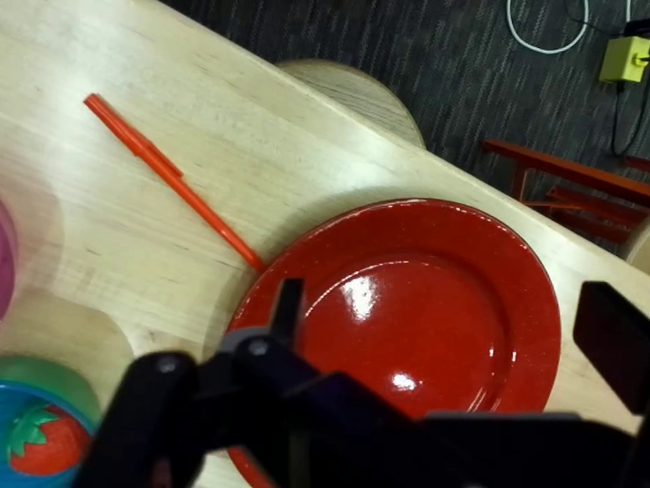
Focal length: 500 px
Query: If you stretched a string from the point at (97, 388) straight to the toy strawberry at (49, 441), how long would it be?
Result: approximately 2.2 inches
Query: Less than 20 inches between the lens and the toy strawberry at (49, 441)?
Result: yes
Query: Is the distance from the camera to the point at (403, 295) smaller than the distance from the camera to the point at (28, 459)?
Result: no
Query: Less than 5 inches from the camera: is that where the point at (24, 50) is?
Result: no
